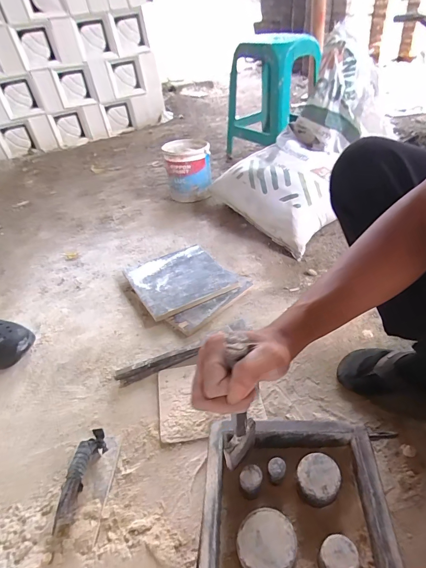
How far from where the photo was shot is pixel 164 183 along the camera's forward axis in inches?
60.25

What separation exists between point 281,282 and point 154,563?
0.690m

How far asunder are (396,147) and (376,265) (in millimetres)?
284

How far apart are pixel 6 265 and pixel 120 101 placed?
1406 mm

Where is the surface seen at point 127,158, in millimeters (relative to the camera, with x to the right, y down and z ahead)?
(-426, -628, 1778)

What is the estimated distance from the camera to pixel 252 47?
1.326 metres

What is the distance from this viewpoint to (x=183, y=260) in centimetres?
102.1

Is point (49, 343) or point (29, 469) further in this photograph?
point (49, 343)

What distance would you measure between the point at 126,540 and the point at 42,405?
0.332 meters

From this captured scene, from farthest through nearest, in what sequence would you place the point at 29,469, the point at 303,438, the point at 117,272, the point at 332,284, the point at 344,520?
1. the point at 117,272
2. the point at 29,469
3. the point at 303,438
4. the point at 344,520
5. the point at 332,284

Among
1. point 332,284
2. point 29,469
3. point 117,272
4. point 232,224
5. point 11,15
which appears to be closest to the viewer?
point 332,284

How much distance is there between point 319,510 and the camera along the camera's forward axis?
448 millimetres

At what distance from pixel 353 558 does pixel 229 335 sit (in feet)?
1.094

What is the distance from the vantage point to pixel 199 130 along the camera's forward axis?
2006 mm

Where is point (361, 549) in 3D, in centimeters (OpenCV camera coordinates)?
(19.4, 34.7, 40.9)

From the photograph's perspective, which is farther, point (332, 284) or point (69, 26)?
point (69, 26)

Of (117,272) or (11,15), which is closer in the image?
(117,272)

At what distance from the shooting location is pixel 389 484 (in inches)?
20.88

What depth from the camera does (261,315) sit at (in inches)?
33.43

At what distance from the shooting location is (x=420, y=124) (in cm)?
186.1

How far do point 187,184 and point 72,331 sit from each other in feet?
2.447

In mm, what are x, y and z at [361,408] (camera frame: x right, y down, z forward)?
(292, 244, 633)

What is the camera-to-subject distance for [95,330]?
0.842 m
